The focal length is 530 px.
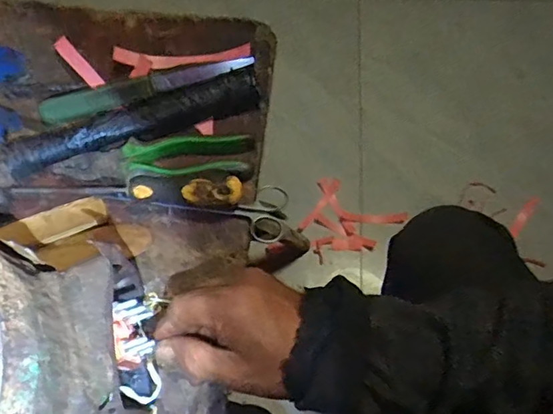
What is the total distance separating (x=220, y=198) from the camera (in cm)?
49.2

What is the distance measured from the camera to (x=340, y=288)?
38.0 cm

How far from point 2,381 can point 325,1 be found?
136.2 cm

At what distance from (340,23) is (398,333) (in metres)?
1.211

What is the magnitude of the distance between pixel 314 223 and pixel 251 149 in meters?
0.647

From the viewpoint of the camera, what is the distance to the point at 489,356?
35.1cm

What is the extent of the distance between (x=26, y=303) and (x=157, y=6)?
135.5 centimetres

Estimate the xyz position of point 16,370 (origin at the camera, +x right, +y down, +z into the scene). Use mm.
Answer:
(-126, 79, 256)

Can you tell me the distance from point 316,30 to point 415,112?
401 millimetres

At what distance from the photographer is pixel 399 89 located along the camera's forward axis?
1.237 meters

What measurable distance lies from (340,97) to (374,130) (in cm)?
12.5

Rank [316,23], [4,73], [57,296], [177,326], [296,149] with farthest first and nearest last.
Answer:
[316,23] → [296,149] → [4,73] → [177,326] → [57,296]

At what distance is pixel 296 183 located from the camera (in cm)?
118.0

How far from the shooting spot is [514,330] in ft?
1.152

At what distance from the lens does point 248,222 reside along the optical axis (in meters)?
0.513

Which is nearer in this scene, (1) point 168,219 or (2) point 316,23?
(1) point 168,219

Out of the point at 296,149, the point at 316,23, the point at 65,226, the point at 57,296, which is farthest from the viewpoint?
the point at 316,23

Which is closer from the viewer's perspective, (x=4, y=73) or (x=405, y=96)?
(x=4, y=73)

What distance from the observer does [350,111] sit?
1.234 meters

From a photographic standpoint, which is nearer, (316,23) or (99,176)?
(99,176)

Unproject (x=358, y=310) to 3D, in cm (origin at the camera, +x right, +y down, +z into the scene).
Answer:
(5.7, 7.2, 36.6)

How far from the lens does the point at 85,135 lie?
52.5cm

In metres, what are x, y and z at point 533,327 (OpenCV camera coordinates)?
(0.169, 0.080, 0.349)
